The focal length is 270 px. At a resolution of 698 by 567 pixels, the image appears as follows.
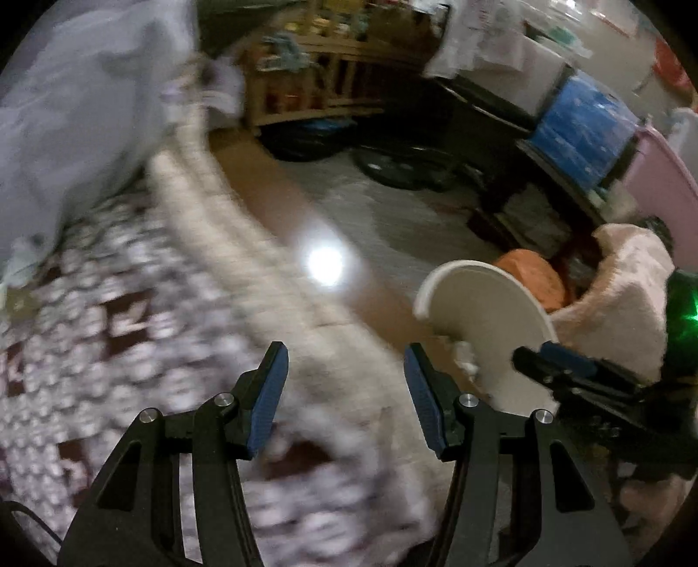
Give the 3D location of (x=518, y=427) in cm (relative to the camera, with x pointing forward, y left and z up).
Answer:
(6.4, -5.6, -4.6)

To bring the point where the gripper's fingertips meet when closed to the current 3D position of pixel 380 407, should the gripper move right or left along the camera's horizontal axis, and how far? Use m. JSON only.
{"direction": "right", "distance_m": 0.019}

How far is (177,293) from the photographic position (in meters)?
0.16

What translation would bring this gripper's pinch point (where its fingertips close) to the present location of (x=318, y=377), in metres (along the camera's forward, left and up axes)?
(0.002, 0.013, -0.012)

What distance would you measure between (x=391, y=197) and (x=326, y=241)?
33.92 inches

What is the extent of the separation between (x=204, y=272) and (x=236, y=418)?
4.50 inches

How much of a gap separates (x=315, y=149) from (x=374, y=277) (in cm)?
95.1

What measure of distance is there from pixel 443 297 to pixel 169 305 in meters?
0.37

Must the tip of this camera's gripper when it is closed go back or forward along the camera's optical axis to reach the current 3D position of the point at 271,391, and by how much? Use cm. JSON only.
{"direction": "back", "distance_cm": 4.1}

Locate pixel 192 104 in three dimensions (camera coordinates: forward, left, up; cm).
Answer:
(21.2, 16.9, 20.0)

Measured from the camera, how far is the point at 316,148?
98.1 centimetres

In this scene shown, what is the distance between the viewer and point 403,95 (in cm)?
100.7

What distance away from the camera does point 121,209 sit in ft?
0.66

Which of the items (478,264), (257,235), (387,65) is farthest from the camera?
(387,65)

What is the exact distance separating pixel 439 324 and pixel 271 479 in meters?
0.43

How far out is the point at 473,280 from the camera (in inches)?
15.12

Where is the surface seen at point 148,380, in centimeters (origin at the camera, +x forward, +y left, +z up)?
(13.4, 13.0, -6.3)

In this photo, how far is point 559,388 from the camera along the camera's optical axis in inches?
4.59

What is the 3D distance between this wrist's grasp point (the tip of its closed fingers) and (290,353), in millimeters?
29

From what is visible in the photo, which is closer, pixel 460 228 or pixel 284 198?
pixel 284 198

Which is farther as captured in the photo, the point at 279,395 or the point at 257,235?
the point at 257,235

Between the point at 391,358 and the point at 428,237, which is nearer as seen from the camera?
the point at 391,358

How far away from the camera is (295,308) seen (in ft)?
0.49

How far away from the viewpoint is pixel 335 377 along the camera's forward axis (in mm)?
134

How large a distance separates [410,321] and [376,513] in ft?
0.44

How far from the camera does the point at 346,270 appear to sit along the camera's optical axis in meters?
0.21

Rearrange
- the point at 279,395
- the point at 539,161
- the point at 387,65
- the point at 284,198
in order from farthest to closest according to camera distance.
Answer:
the point at 387,65, the point at 539,161, the point at 284,198, the point at 279,395
